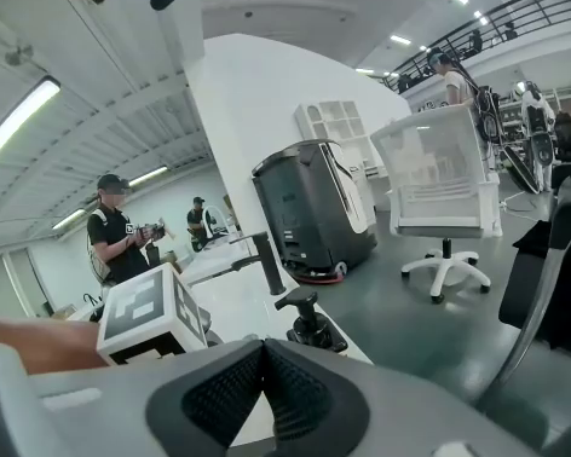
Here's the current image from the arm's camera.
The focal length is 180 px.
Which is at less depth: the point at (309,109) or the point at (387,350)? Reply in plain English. Comparing how far the point at (309,109) and the point at (387,350) are from the camera, the nearer is the point at (387,350).
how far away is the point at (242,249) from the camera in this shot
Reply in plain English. From the lens, the point at (242,249) is about 1.1 metres away.
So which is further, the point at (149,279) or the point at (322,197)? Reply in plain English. Between the point at (149,279) and the point at (322,197), the one lying at greater depth is the point at (322,197).
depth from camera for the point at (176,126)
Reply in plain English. The camera depth at the point at (176,126) is 2.7 metres.
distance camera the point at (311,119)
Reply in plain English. The point at (311,119) has a depth from the camera of 2.4 metres.
